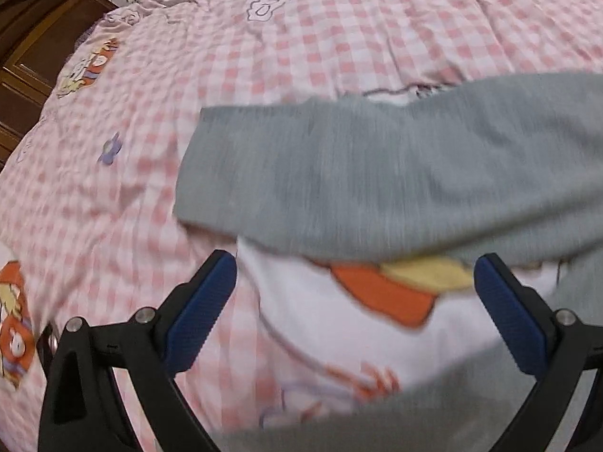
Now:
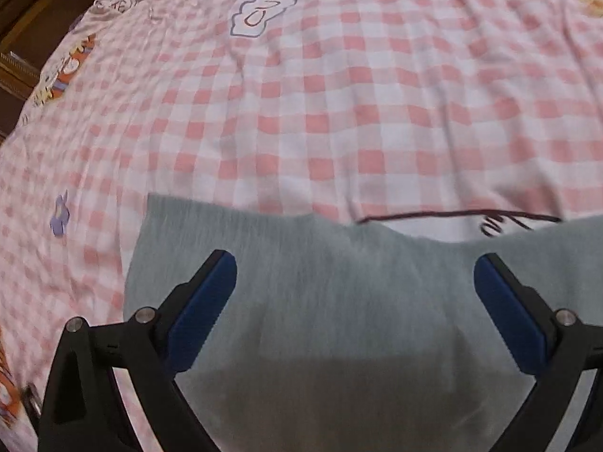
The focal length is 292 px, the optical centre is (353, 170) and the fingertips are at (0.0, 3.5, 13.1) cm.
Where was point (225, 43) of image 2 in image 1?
[244, 27]
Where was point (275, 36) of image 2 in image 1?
[280, 18]
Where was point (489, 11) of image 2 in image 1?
out of view
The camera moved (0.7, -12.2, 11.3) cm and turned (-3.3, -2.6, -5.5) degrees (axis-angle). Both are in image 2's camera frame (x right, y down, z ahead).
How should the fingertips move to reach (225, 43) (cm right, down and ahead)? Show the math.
In image 1: (244, 27)
Lens distortion: too large to triangulate
Depth ≈ 26.1 cm
Right of the camera ≈ -13.2 cm
Down from the camera ≈ -13.2 cm
From the fingertips = (right, down, depth) - fingertips = (-13.2, -13.2, 26.1) - (0.0, 3.5, 13.1) = (-13.2, -16.7, 13.0) cm
Between the fingers? no
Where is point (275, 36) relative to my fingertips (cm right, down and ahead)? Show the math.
In image 1: (280, 18)
Lens distortion: too large to triangulate
Depth ≈ 24.8 cm
Right of the camera ≈ -7.3 cm
Down from the camera ≈ -12.7 cm
From the fingertips = (right, down, depth) - fingertips = (-7.3, -12.7, 24.8) - (0.0, 3.5, 13.1) = (-7.3, -16.2, 11.7) cm
Between the fingers? no
